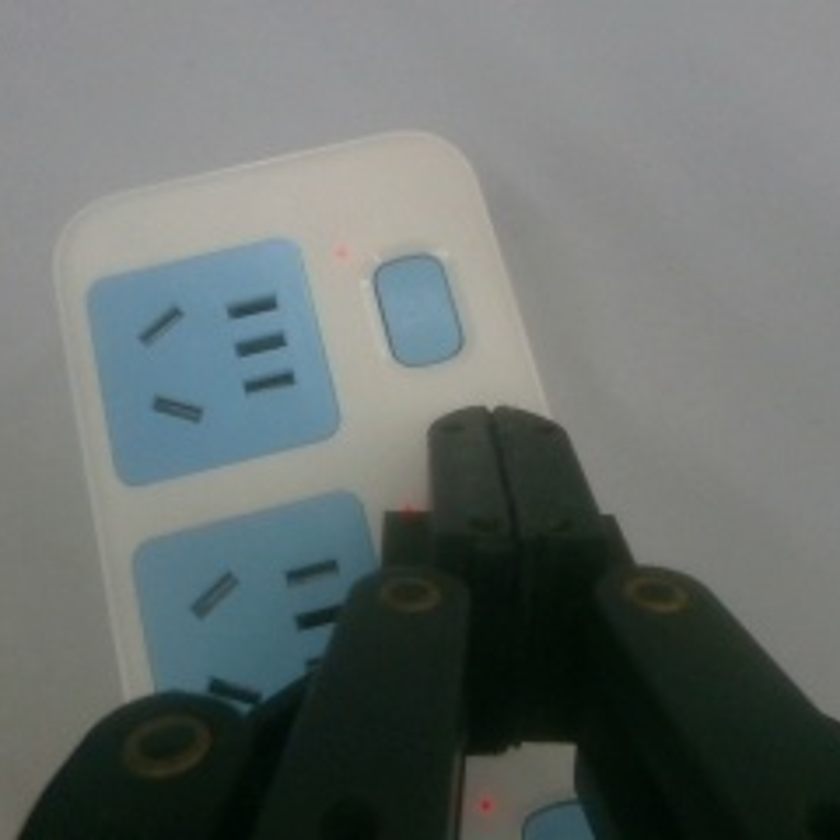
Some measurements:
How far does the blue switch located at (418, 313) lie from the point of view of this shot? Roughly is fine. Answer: 5 inches
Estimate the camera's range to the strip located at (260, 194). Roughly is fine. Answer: 5 inches
